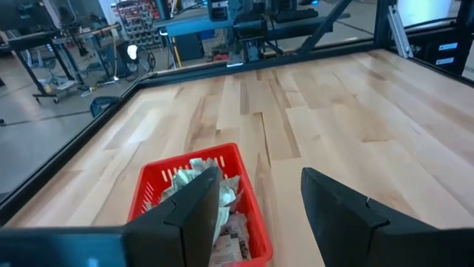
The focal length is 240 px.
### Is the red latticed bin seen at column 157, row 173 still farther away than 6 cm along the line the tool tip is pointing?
yes

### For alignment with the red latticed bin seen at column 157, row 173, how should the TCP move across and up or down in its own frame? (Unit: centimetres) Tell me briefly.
Go 10 cm to the left and 7 cm down.

